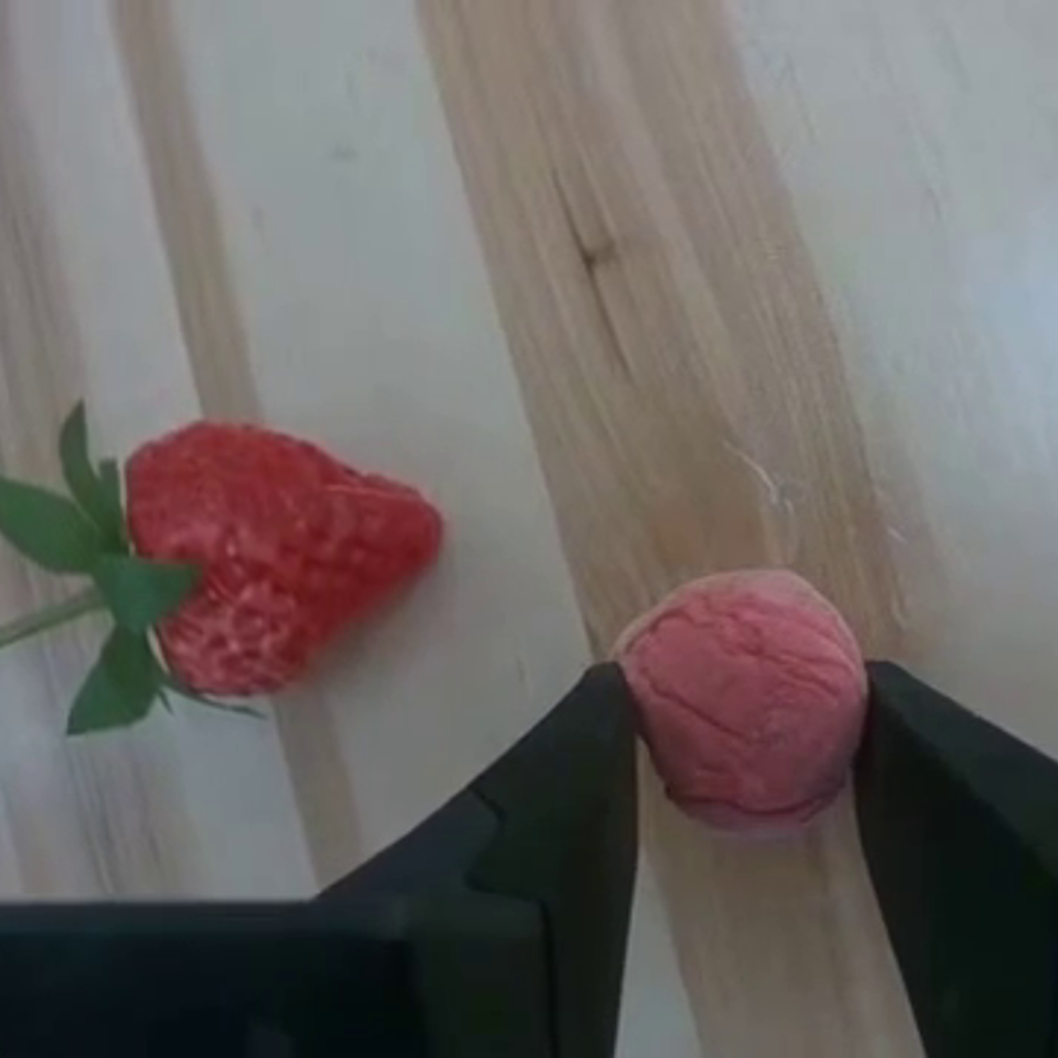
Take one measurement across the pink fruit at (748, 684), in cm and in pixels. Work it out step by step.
Physical size ~ 2.7 cm
Endpoints: (711, 577), (797, 824)
Apparent size = sqrt((797 - 711)**2 + (824 - 577)**2) = 262 px
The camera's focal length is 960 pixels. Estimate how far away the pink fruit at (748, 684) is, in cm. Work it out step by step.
Distance = focal length * physical size / apparent size = 960 * 2.7 / 262 = 9.9 cm
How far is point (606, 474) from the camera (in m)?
0.12
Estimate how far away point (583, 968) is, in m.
0.07
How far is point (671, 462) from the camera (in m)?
0.12
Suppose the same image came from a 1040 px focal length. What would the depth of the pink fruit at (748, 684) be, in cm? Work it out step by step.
Distance = focal length * physical size / apparent size = 1040 * 2.7 / 262 = 10.7 cm
